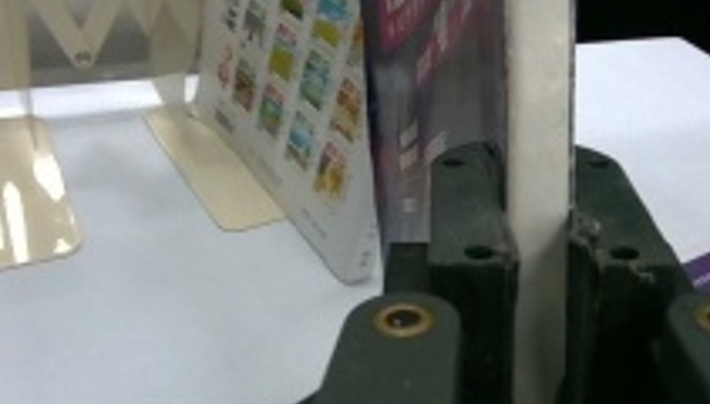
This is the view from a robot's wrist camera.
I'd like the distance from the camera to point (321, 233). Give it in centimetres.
39.4
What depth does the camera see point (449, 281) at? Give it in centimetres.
7.8
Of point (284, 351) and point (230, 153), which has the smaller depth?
point (284, 351)
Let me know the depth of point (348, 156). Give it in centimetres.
36.5
